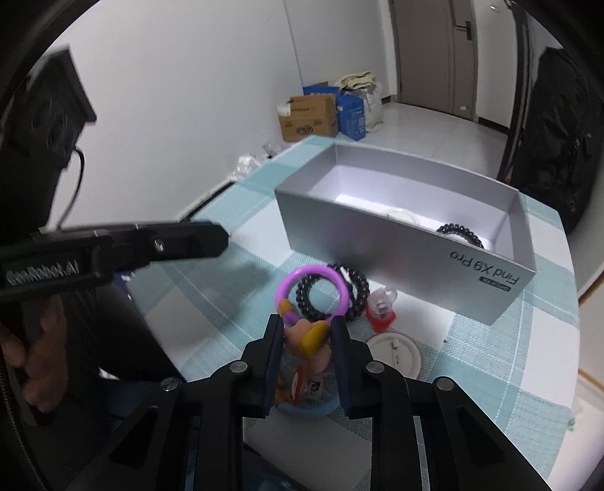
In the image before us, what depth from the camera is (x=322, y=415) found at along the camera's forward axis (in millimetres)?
104

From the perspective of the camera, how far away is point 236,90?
81.2cm

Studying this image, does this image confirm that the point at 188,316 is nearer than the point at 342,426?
No

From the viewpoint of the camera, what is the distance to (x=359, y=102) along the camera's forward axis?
1.10 metres

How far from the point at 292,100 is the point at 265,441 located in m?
1.33

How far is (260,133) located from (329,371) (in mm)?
1193

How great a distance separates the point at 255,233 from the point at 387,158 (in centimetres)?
14.5

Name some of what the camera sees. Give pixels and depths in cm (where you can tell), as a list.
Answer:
- purple ring (312, 290)
- open grey box (400, 241): 12.9 cm

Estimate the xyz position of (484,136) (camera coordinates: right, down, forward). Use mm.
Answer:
(1469, -1039, 1294)

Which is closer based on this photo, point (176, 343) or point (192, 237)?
point (192, 237)

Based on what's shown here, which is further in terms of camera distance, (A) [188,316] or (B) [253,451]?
(A) [188,316]

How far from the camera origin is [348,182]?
231 mm

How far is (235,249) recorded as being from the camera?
0.700 ft

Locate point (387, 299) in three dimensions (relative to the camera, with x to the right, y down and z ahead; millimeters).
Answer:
(51, 24, 141)

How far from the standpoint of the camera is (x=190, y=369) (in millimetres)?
139

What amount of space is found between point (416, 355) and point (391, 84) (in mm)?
2645

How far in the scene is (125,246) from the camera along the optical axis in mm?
68

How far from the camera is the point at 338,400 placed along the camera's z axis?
10.9 cm
